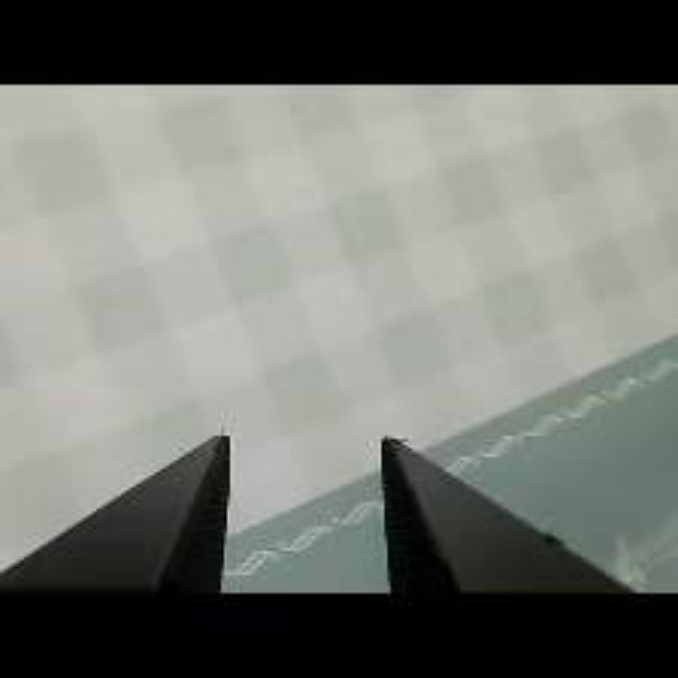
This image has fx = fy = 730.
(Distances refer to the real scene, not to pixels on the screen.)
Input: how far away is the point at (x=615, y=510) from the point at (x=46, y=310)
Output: 14.7 inches
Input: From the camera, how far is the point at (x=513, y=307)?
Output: 18.4 inches
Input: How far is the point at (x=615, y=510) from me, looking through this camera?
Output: 18.8 inches
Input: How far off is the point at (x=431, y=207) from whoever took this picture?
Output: 17.9 inches
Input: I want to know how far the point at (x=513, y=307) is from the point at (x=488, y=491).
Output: 4.7 inches
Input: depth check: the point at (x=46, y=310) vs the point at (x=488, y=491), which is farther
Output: the point at (x=488, y=491)
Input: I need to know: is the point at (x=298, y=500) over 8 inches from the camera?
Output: yes
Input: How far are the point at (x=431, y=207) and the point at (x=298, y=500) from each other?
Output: 7.8 inches
